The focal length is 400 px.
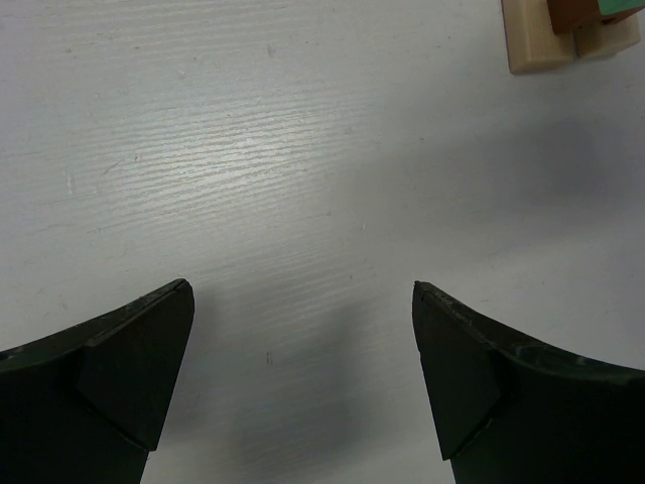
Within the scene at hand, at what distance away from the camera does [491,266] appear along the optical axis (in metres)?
0.223

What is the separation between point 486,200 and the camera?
0.728ft

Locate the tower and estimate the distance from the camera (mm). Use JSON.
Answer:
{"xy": [549, 40], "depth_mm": 212}

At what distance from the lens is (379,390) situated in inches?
8.30

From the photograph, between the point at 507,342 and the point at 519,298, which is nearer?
the point at 507,342

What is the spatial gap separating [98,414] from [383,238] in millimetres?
155

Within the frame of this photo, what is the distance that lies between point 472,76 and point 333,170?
0.319 ft

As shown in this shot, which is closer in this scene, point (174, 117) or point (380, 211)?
point (174, 117)

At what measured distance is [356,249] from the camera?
0.206 metres

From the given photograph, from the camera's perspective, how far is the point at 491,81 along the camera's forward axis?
22.1 cm

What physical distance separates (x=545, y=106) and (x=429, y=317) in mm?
176

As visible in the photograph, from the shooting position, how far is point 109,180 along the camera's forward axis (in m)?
0.180

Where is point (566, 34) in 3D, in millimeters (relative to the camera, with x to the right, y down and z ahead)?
(137, -115, 213)

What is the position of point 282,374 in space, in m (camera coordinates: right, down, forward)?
(-0.016, 0.065, 0.200)

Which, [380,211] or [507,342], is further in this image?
[380,211]

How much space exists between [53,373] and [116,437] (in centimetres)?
3.1

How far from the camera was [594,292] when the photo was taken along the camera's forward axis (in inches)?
9.42

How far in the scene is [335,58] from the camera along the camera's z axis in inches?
7.93
